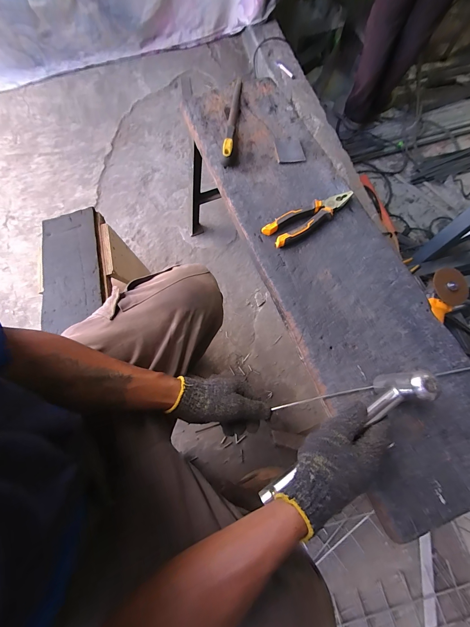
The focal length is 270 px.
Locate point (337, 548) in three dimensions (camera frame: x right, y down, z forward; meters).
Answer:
(0.251, 0.577, 0.668)

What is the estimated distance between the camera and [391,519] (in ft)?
1.208

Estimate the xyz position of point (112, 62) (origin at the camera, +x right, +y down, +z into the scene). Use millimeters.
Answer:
(-650, -1328, 1441)

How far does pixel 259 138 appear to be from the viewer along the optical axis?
620mm

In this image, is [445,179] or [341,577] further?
[445,179]

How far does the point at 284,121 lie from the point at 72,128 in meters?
1.090

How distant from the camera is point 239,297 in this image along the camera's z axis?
36.45 inches

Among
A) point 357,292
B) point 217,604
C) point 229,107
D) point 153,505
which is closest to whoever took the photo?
point 217,604

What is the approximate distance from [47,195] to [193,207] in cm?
64.5

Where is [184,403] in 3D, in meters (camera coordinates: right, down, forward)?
(-0.070, 0.125, 0.379)

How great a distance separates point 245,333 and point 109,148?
3.398ft

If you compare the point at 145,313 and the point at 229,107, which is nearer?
the point at 145,313

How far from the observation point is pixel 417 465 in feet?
1.290

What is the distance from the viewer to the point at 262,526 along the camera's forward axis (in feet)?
0.903

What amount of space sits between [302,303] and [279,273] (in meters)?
0.070

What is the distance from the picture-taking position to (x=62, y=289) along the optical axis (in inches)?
23.60

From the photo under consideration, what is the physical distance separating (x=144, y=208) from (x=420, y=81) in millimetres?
1936

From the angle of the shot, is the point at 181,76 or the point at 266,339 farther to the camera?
the point at 181,76

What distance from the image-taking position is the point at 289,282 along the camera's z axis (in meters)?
0.491

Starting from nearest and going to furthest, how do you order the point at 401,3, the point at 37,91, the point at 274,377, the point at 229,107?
the point at 229,107, the point at 274,377, the point at 401,3, the point at 37,91

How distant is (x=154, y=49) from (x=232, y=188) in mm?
1438

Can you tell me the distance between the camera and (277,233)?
0.519m

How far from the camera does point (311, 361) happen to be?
444mm
